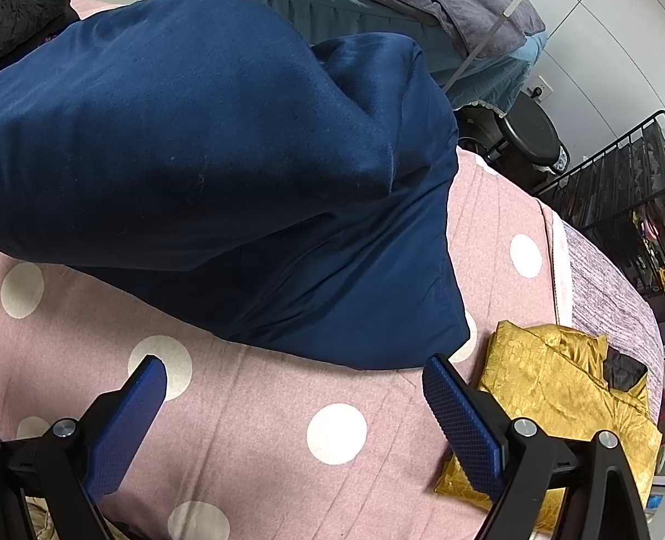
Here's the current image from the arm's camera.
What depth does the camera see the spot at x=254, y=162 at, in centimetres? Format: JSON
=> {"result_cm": 9.1}
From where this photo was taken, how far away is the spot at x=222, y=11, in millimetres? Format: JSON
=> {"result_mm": 100}
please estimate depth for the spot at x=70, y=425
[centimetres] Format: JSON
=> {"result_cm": 6.2}
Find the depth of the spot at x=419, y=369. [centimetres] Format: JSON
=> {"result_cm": 35.3}
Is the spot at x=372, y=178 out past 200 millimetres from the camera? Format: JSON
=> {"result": false}
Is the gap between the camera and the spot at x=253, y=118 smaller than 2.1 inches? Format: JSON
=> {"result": false}
